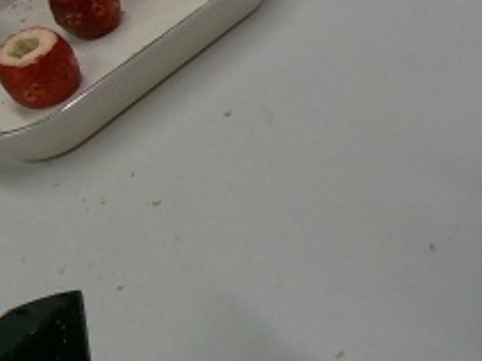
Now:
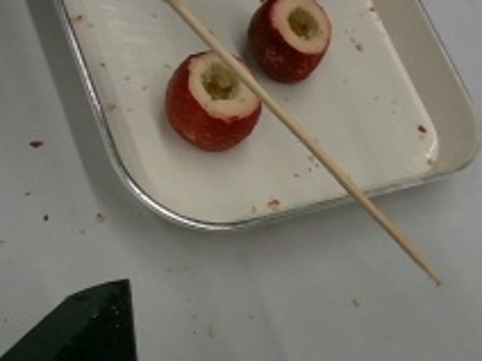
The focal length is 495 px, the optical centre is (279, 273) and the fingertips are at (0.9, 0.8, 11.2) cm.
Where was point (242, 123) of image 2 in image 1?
[51, 58]
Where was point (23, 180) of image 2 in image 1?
out of view
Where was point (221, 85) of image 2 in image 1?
[27, 48]
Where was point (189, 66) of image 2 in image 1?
out of view
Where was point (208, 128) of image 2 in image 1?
[28, 78]
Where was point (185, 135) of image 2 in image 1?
[28, 101]
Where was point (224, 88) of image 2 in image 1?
[30, 49]
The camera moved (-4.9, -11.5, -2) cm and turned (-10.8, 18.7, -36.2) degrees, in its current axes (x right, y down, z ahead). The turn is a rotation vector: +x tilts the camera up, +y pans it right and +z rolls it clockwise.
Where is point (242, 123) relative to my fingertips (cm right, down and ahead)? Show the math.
In image 1: (51, 58)
Lens distortion: small
Corrected for the turn = (51, 58) rotated by (10.8, -18.7, 36.2) degrees = (59, -309)
Shift in y = -309 − 123 = -432 px
Pixels from centre = -309 − 273 = -582 px
Depth = (focal length × move down − pixels from centre × move ahead) / shift = (495 × (-11.5) − (-582) × (-2)) / (-432) = (-5692.5 − 1164) / (-432) = -6856.5 / (-432) = 15.9 cm
Right of the camera = (x − centre x) × depth / focal length = (242 − 279) × 15.9 / 495 = -1.2 cm
Down from the camera = (y − centre y) × depth / focal length = (123 − 273) × 15.9 / 495 = -4.8 cm
From the fingertips = (right, down, depth) − fingertips = (-1.2, -4.8, 15.9) − (0.9, 0.8, 11.2) = (-2.1, -5.6, 4.7) cm
If I closed now, would that point be between the fingertips? no
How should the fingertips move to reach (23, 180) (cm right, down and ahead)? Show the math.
In image 1: out of view, so can't triangulate
Depth ≈ 14.5 cm
Right of the camera = (x − centre x) × depth / focal length = (23 − 279) × 14.5 / 495 = -7.5 cm
Down from the camera = (y − centre y) × depth / focal length = (180 − 273) × 14.5 / 495 = -2.7 cm
From the fingertips = (right, down, depth) − fingertips = (-7.5, -2.7, 14.5) − (0.9, 0.8, 11.2) = (-8.4, -3.5, 3.3) cm
If I closed now, would that point be between the fingertips? no
